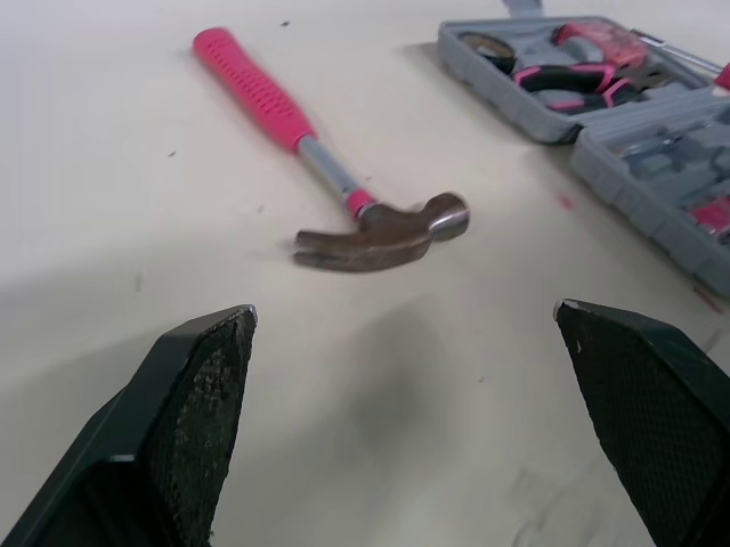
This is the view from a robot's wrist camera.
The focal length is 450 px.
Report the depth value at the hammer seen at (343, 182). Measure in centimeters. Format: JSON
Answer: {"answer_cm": 18.7}
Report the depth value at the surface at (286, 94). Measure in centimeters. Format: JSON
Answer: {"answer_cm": 21.5}
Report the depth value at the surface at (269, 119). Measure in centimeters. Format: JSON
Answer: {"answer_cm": 20.6}
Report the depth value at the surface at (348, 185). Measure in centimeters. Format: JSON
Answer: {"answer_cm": 18.7}
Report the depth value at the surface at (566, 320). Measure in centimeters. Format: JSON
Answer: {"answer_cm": 9.9}
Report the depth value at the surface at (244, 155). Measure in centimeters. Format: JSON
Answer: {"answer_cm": 19.7}
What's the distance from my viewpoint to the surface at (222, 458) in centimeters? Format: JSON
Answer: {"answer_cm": 7.9}
